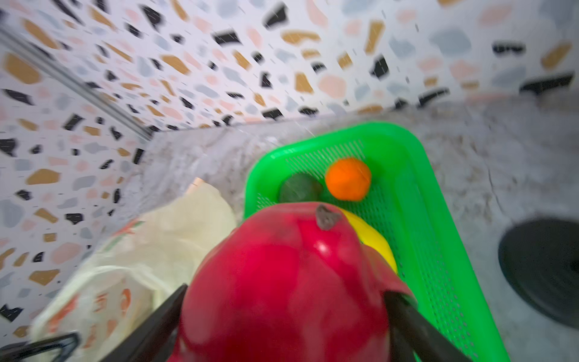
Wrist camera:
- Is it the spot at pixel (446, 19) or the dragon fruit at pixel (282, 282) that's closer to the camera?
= dragon fruit at pixel (282, 282)
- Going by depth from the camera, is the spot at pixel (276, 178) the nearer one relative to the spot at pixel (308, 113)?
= yes
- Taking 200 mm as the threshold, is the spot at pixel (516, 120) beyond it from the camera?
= yes
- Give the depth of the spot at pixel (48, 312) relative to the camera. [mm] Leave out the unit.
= 234
